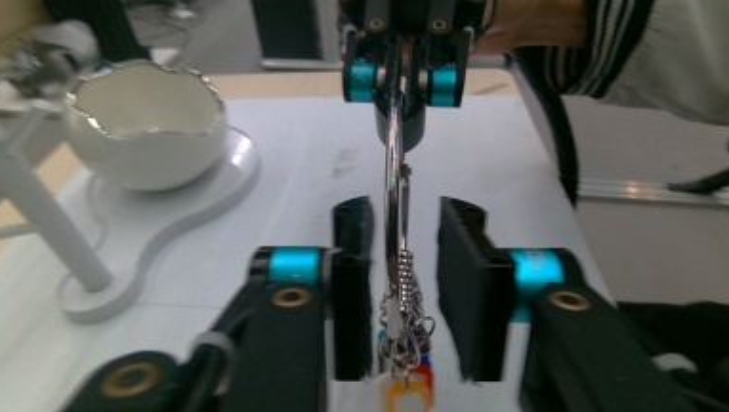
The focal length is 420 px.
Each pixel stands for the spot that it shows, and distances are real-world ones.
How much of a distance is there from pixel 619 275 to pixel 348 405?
1.145 meters

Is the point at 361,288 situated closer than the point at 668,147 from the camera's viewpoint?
Yes

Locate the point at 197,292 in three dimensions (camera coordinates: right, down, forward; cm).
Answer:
(-13.0, 6.8, 32.1)

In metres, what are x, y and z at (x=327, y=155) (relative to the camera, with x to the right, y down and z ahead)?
(-0.040, -0.054, 0.449)

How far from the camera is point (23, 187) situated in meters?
0.246

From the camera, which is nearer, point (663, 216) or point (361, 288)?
point (361, 288)

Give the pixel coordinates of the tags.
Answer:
(405, 401)

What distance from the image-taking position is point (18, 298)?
32.5cm

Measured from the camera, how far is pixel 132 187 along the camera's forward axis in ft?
1.210

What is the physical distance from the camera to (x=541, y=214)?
36.6cm

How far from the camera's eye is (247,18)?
8.724ft

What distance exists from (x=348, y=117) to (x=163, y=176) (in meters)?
0.227

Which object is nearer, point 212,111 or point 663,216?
point 212,111

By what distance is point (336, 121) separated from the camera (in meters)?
0.499

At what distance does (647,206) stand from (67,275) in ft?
4.994

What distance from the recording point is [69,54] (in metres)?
1.906

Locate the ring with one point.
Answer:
(394, 164)

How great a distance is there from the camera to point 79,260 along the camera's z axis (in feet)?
0.958

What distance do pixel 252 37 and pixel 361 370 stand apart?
2.619 m
